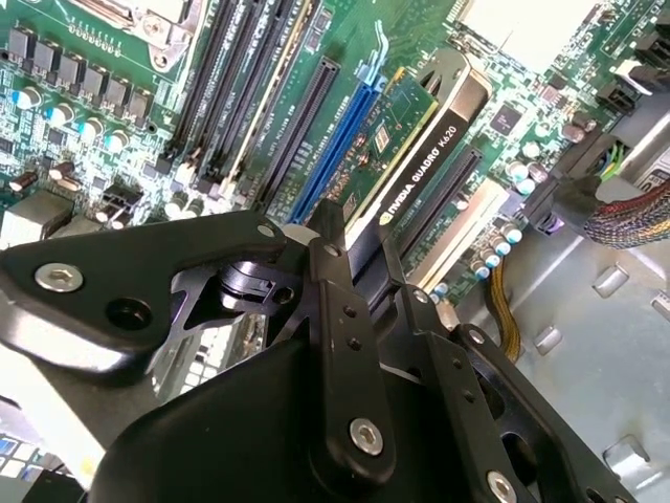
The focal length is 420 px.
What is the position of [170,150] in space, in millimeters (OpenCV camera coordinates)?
(-76, -46, 190)

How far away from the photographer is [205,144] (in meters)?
0.200

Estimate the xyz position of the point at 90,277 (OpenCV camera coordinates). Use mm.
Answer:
(-41, 4, 69)

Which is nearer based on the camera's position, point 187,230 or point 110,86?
point 187,230

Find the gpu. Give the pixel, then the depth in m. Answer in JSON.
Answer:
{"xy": [423, 157], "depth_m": 0.147}

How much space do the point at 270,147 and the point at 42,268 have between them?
0.150 m

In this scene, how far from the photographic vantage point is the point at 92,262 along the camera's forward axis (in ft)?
0.235

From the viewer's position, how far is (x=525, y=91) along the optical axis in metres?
0.194

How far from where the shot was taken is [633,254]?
17.4 centimetres

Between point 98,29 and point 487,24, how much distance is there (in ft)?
0.551

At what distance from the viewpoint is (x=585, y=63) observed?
0.616 ft

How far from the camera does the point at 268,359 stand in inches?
3.03

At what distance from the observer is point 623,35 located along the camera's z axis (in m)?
0.182

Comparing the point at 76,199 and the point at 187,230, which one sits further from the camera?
the point at 76,199

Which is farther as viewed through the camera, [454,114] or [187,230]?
[454,114]

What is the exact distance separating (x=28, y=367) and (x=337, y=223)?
0.092 meters

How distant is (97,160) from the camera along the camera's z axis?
0.680 ft

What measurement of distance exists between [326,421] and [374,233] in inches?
3.59
